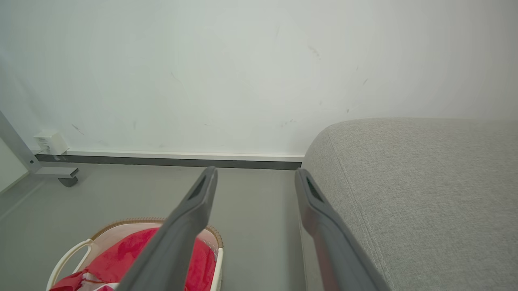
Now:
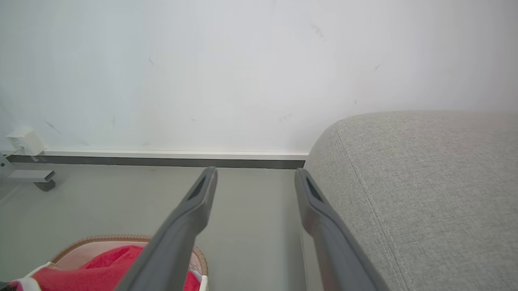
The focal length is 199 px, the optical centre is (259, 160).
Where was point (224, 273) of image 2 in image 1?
[232, 256]
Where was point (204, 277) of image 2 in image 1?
[220, 249]
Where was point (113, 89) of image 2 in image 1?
[136, 97]
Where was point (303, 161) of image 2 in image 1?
[300, 163]
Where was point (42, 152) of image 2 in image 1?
[65, 151]
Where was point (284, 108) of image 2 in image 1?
[285, 116]
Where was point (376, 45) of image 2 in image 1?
[362, 64]
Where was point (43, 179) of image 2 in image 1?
[69, 175]
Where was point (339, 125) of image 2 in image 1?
[328, 129]
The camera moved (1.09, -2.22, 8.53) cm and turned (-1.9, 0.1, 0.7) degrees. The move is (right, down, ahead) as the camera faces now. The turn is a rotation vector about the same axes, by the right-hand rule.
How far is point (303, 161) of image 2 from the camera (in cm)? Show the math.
Same point in image 1: (300, 163)
Lens distortion: small
Corrected for the turn = (300, 163) rotated by (1.9, -0.1, -0.7) degrees = (300, 156)
Disparity in y = 156 - 161 = -5 px, too small to triangulate
Depth ~ 70.5 cm
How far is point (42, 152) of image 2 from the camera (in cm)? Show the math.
Same point in image 1: (65, 151)
Lens distortion: too large to triangulate
Depth ~ 74.4 cm
